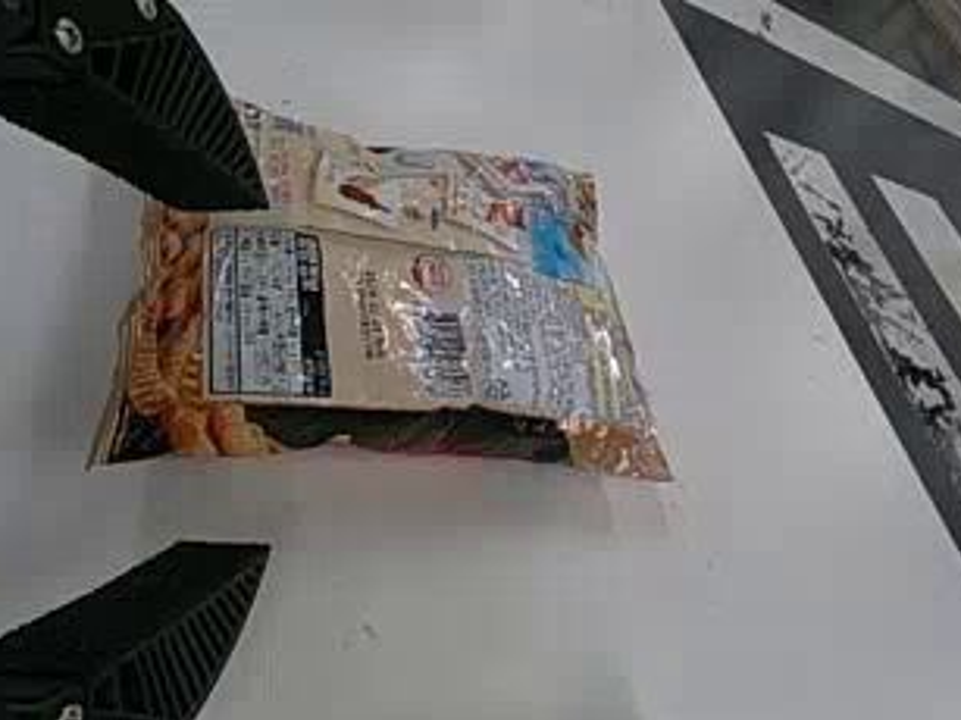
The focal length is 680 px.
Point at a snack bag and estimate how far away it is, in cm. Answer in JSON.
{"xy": [380, 317], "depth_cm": 22.9}
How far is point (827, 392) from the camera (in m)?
0.437
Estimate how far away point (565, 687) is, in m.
0.246
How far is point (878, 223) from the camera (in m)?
2.788
